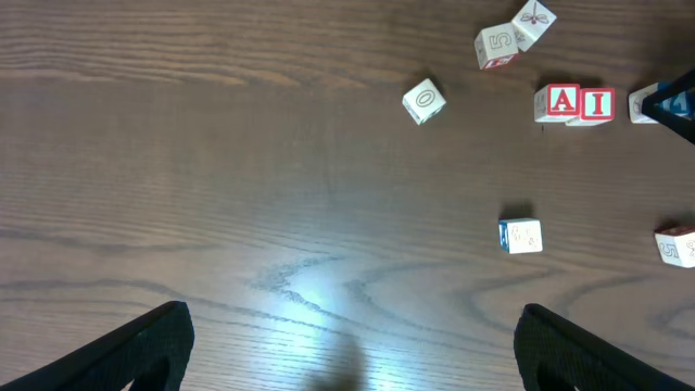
In this image, the depth of the point at (671, 90) is roughly 29.0 cm.
The camera sees the point at (442, 347) at a depth of 37.3 cm.
Seen from the camera, the point at (215, 181) lies at a depth of 39.5 cm.
Looking through the camera, the point at (323, 30) is about 38.1 cm away.
The image puts the point at (586, 219) at a depth of 35.6 cm.
In this image, the depth of the point at (23, 319) is roughly 42.2 cm.
The estimated depth of the point at (379, 248) from the camera is 37.8 cm.
